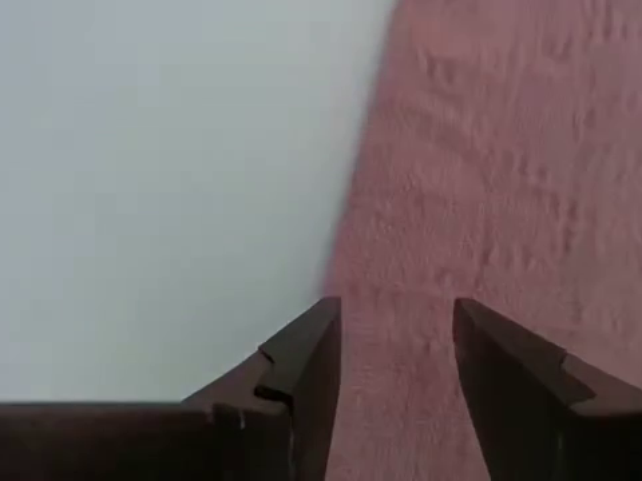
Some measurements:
Depth of the spot at x=353, y=207 from the viewer?
[1] 32mm [2] 292mm [3] 139mm [4] 66mm
3
Is the spot at x=312, y=193 more than 300mm from where the picture was taken?
[1] No [2] Yes
1
Compute the depth of the spot at x=301, y=278 in camera coordinates.
[1] 139mm [2] 202mm [3] 65mm [4] 95mm
1
What is the depth value of the spot at x=110, y=255?
[1] 282mm [2] 140mm [3] 569mm [4] 70mm
2
Camera distance of the spot at x=56, y=267?
[1] 141mm [2] 98mm
1
Along the viewing direction, how far away is the spot at x=569, y=311?
[1] 46mm [2] 78mm [3] 27mm [4] 133mm
4
depth from camera for the spot at x=385, y=63
[1] 81mm [2] 143mm
2
